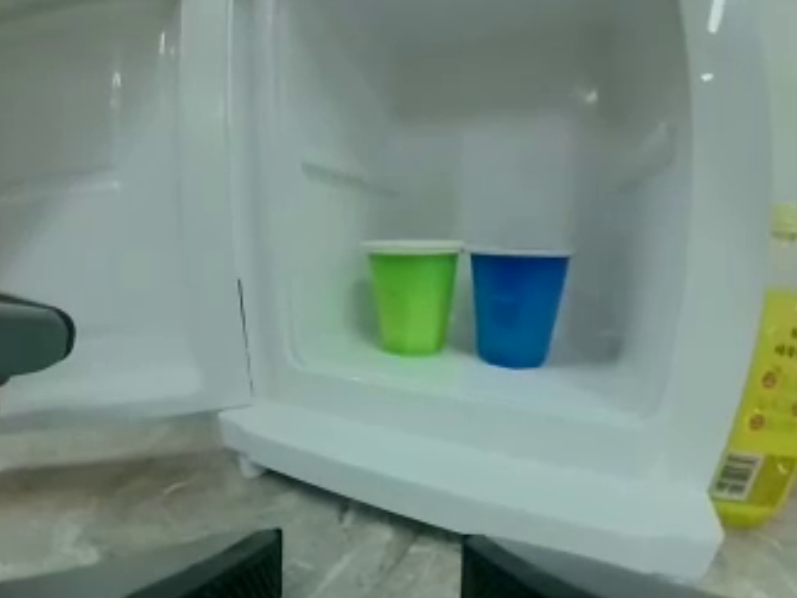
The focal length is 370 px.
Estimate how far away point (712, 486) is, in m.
0.14
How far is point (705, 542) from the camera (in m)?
0.12
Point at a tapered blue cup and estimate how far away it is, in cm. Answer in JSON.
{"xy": [518, 287], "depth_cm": 22.0}
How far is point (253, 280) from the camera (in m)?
0.24
